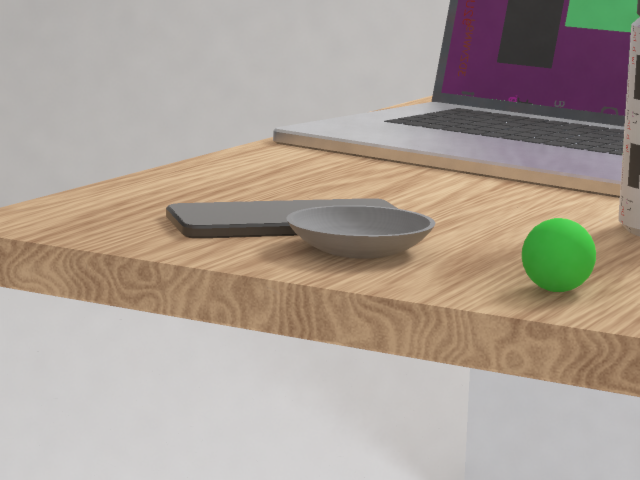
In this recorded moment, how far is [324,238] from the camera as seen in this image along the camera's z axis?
98.5 centimetres

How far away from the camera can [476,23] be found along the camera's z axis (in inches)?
60.96

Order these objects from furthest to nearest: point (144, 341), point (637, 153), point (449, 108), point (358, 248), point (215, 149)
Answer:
point (215, 149) → point (144, 341) → point (449, 108) → point (637, 153) → point (358, 248)

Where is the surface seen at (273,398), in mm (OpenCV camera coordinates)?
(-80, 274, 3006)

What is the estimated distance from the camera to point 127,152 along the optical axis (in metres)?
4.215

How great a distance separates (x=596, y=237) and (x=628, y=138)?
0.212 ft

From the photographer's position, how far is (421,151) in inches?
51.35

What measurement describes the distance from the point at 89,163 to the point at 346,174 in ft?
9.955

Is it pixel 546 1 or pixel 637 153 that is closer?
pixel 637 153

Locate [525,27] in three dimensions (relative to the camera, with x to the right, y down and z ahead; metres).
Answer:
(0.179, -0.185, 1.518)

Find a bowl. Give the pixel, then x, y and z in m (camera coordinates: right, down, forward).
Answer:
[360, 225], at (0.025, -0.009, 1.053)

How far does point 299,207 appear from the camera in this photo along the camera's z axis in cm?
110.2

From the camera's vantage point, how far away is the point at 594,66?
1475 millimetres

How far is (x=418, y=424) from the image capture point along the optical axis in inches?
113.84

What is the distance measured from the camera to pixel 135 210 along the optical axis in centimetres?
111.8

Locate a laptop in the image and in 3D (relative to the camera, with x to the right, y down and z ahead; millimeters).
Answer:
(508, 98), at (165, -124, 1522)

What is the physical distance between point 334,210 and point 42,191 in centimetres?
330.2

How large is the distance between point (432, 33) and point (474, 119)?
8.423 ft

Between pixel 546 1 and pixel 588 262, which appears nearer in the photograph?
pixel 588 262
